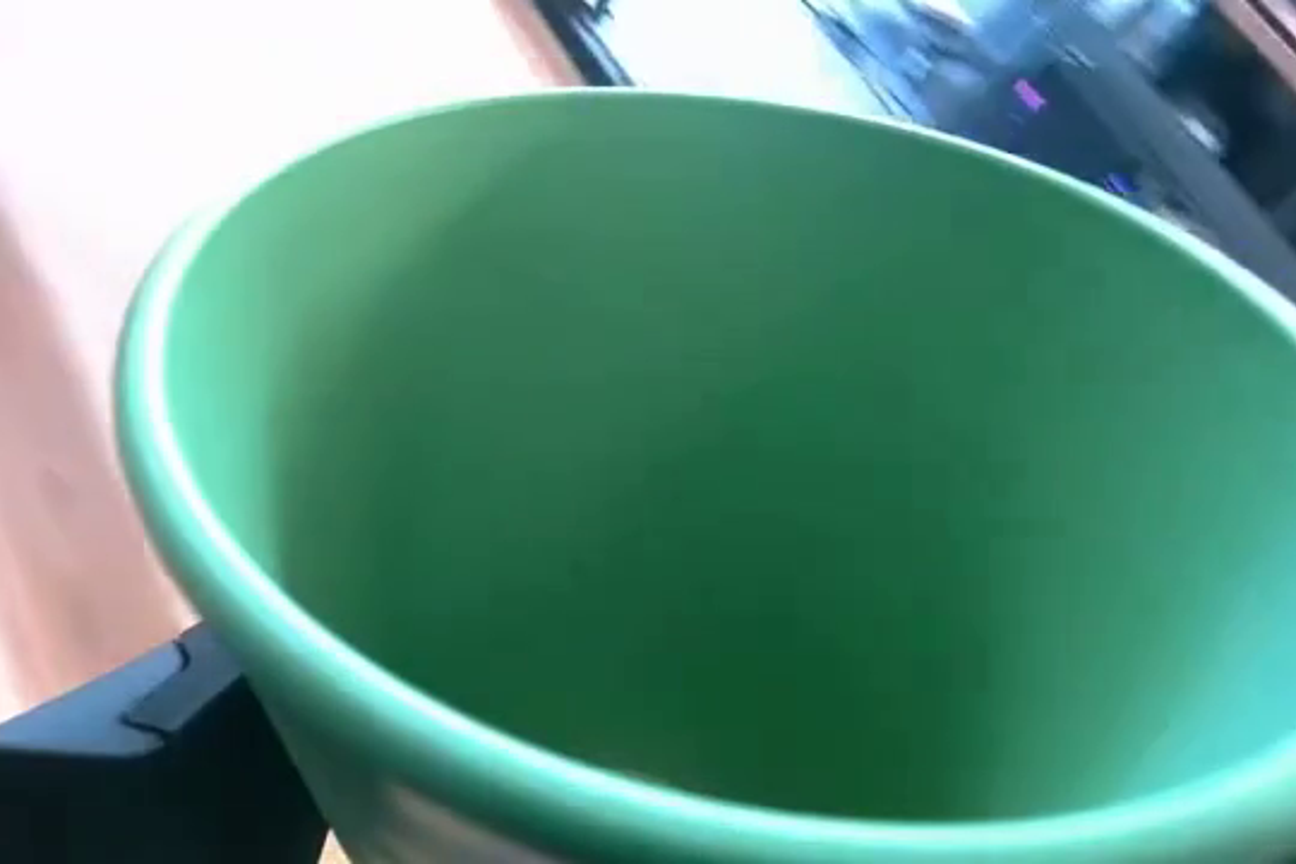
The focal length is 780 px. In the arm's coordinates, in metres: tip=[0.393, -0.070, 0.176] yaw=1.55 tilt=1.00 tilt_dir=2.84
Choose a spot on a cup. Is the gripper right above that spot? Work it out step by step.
Cup: pixel (711, 457)
Where the gripper would land: (607, 606)
Gap right in the picture: about 0.007 m
Gap up in the picture: about 0.016 m
Picture right, in the arm's axes = (cos(yaw), sin(yaw)) = (cos(1.55), sin(1.55)) = (0.021, 1.000)
Picture up, in the arm's axes = (-sin(yaw), cos(yaw)) = (-1.000, 0.021)
Move = gap right * picture right + gap up * picture up = 0.007 * (0.021, 1.000) + 0.016 * (-1.000, 0.021) = (-0.016, 0.007) m
Goal = tip + move = (0.393, -0.070) + (-0.016, 0.007) = (0.377, -0.063) m
Distance to move = sqrt((-0.016)^2 + 0.007^2) = 0.017 m
Lined up (within 0.02 m)? 0.017 < 0.02, so yes
